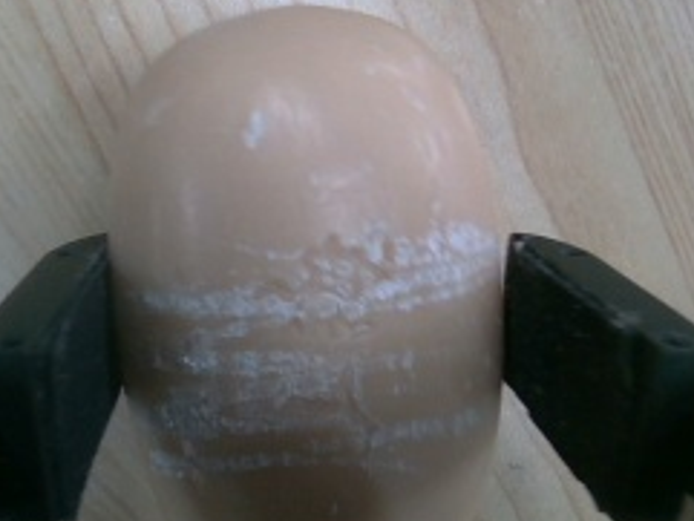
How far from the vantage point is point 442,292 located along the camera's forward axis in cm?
7.8

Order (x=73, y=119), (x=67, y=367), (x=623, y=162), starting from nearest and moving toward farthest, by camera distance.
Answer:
1. (x=67, y=367)
2. (x=73, y=119)
3. (x=623, y=162)

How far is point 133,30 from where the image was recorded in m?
0.097

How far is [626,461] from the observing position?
7.2 cm

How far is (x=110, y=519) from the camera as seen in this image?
108 millimetres

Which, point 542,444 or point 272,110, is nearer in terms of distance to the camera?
point 272,110

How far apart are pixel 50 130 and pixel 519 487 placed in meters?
0.108

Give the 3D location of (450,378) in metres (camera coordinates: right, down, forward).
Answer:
(0.013, 0.015, 0.080)

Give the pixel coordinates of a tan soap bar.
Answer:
[312,295]

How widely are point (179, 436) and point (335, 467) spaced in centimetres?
2.0

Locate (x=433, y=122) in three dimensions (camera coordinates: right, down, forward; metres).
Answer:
(0.011, -0.017, 0.080)

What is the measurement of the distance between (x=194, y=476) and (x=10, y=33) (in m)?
0.073

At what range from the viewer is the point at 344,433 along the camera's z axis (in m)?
0.076

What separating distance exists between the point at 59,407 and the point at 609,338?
60mm

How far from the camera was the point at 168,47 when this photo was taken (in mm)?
98

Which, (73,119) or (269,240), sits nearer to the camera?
(269,240)

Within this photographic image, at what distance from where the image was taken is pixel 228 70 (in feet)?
0.247

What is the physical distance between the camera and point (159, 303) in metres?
0.074
